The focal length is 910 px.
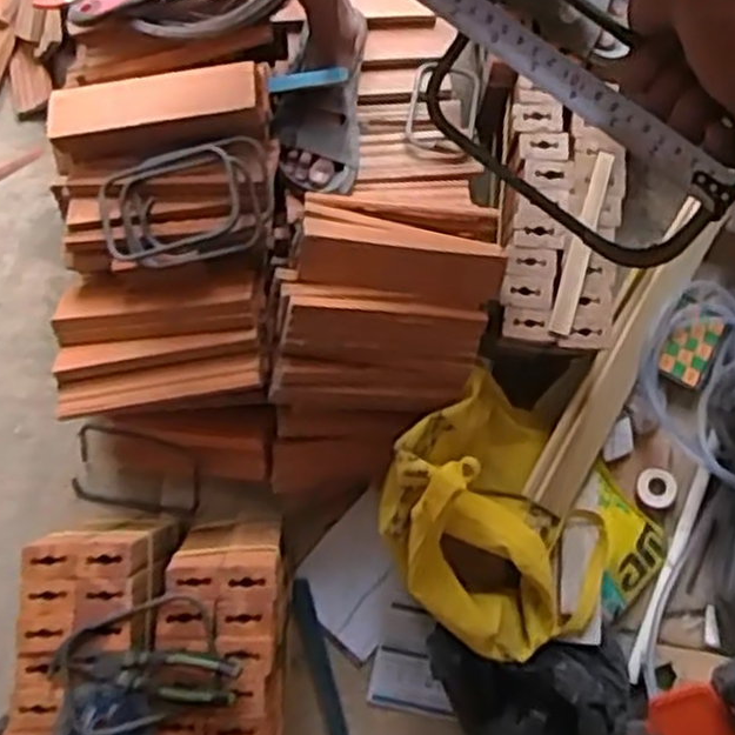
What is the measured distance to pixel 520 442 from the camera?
3.963 feet

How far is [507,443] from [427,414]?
0.142 metres

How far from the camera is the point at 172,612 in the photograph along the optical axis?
1.074m

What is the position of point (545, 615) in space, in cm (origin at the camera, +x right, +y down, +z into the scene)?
(22.4, 29.9, 120.1)

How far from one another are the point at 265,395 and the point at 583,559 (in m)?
0.475

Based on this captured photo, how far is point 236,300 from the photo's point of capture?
1059mm

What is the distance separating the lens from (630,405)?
1.271 meters

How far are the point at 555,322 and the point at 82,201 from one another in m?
0.567

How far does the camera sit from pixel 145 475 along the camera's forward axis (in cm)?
129.0

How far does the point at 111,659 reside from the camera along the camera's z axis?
1.057m

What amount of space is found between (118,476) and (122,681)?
0.319 m

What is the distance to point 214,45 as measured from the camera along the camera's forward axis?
1020 millimetres

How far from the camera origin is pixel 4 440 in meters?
1.312

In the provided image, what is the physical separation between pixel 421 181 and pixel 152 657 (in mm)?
625

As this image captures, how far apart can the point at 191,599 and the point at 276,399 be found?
234 millimetres

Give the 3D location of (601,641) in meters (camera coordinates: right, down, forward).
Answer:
(0.303, 0.341, 1.238)

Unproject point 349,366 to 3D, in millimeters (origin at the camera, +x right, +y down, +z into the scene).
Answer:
(-19, -7, 1073)

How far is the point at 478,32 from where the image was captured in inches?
17.88
